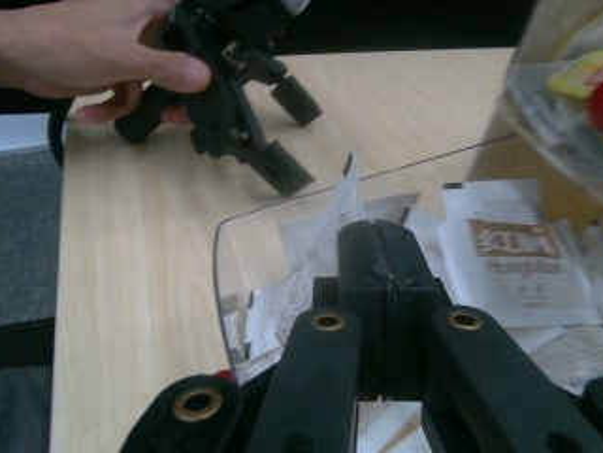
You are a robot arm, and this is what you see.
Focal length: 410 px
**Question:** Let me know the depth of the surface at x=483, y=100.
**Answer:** 408 mm

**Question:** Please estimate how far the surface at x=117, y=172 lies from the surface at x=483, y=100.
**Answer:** 347 mm

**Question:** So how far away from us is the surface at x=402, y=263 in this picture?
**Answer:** 89 mm

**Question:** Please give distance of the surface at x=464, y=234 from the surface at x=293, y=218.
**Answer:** 121 mm

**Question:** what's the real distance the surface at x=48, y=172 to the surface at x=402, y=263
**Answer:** 1306 mm

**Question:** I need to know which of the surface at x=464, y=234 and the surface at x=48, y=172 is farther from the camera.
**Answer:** The surface at x=48, y=172

